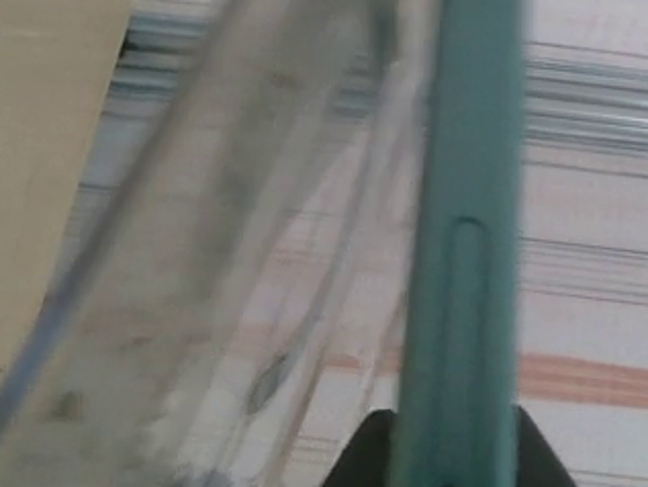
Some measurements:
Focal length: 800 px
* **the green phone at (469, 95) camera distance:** 7.8 centimeters
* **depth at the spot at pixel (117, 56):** 76.9 centimeters
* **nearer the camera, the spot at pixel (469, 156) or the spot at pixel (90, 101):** the spot at pixel (469, 156)
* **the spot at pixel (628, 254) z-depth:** 69.2 centimeters
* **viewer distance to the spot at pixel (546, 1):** 61.0 centimeters
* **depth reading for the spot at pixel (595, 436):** 65.4 centimeters
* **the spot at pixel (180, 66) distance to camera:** 77.3 centimeters
